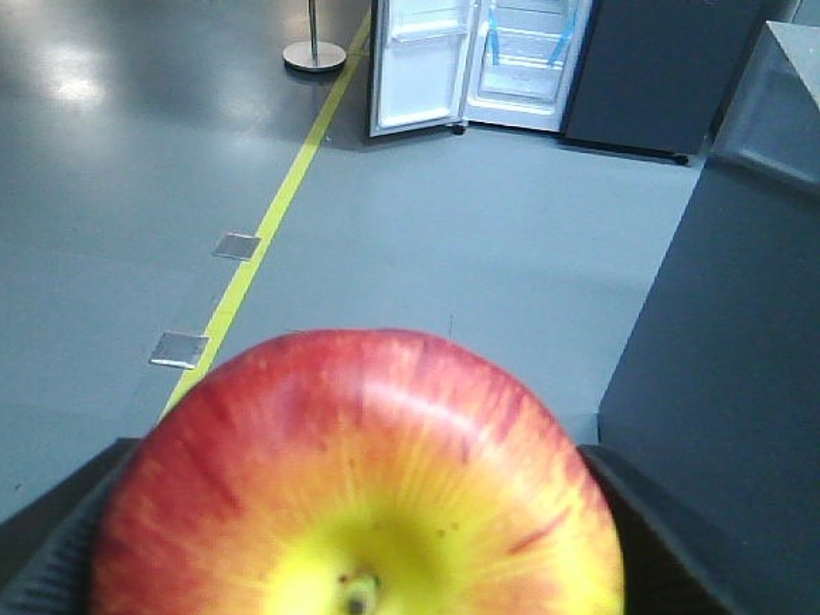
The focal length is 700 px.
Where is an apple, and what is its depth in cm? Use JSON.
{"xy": [354, 525], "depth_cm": 8.9}
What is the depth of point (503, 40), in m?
2.501
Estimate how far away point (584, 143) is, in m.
2.611
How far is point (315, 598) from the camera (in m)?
0.087
